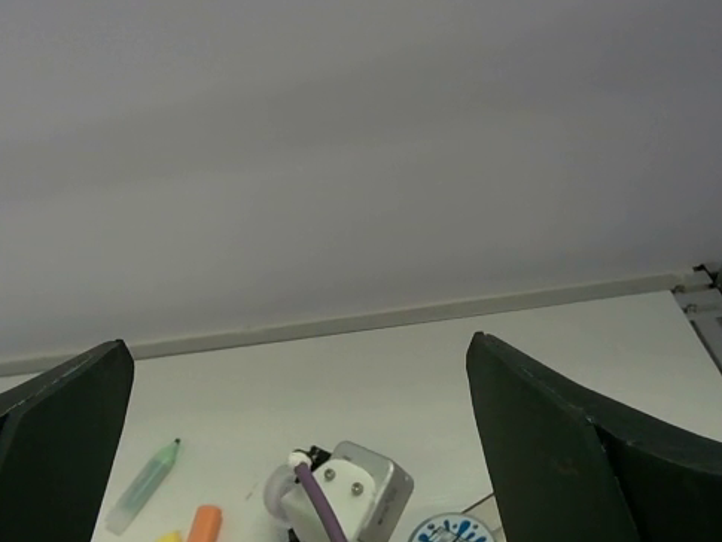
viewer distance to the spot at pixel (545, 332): 64.0 centimeters
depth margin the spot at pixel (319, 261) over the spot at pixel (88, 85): 14.2 centimeters
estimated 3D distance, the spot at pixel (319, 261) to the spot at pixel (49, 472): 56.8 centimeters
